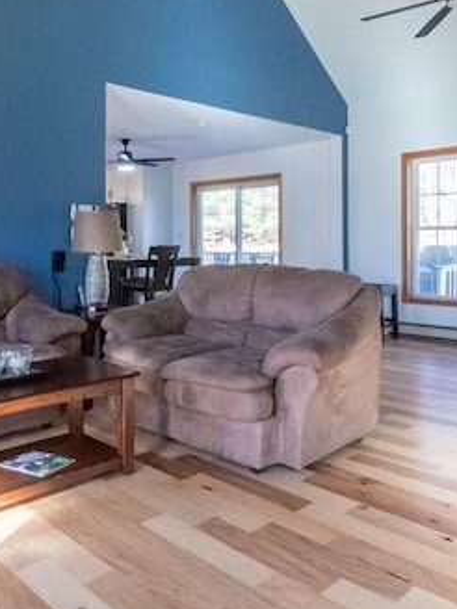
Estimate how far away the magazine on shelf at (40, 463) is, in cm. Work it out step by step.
Edges: (0, 461), (71, 465)
Actual size ≈ 31.9 cm
Size in the image = √((71 - 0)² + (465 - 461)²) = 71 px
Focal length ≈ 600 px
Depth = focal length × actual size / size in the image = 600 × 31.9 / 71 = 269.6 cm
